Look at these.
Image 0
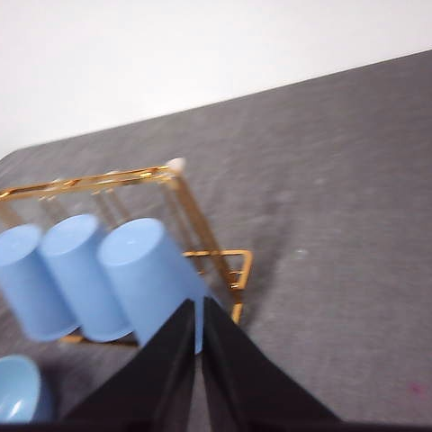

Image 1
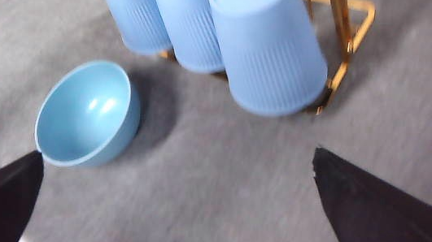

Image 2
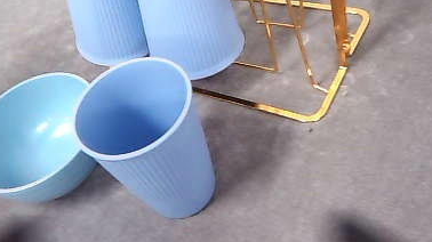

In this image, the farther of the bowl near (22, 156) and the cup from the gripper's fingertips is the bowl.
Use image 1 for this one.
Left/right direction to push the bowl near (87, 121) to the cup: right.
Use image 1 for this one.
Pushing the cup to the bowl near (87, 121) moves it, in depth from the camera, farther
